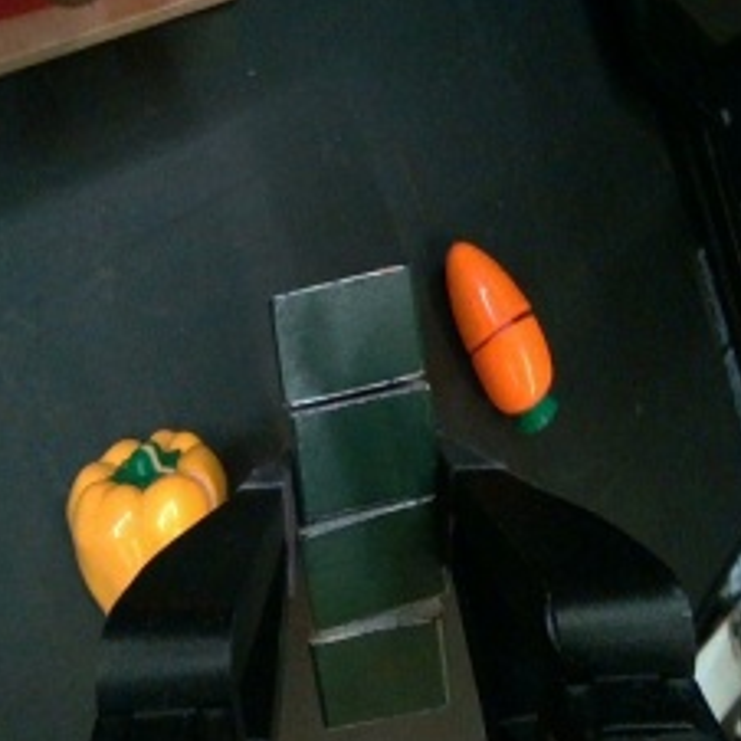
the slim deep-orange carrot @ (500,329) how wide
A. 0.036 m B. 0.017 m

A

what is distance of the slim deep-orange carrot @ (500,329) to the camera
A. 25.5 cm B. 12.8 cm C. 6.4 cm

A

